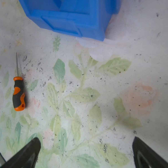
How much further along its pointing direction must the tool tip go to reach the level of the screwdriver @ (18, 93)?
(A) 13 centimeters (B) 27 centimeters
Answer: (A)
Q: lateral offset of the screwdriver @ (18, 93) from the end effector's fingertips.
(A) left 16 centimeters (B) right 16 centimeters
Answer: (A)
